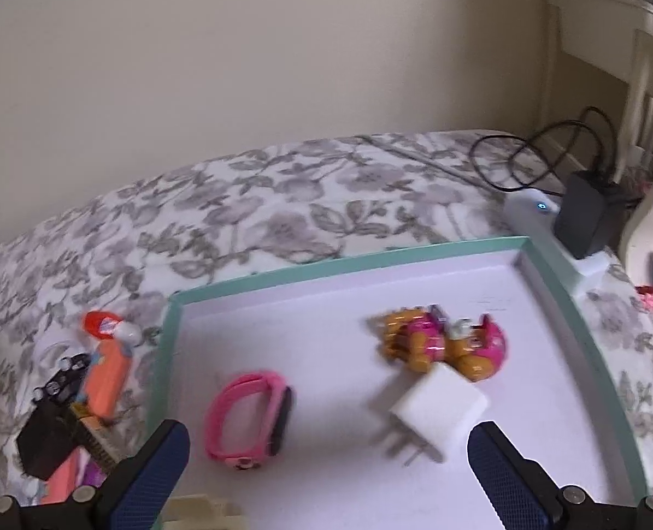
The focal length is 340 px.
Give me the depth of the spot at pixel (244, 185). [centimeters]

40.2 cm, roughly.

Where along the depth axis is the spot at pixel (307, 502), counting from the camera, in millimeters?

About 153 mm from the camera.

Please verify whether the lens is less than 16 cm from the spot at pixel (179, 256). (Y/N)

N

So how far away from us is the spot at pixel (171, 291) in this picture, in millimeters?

The spot at pixel (171, 291) sits about 289 mm away.

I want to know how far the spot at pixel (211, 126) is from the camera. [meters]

The camera is 0.465 m from the spot at pixel (211, 126).

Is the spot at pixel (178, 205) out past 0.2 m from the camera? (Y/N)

Y

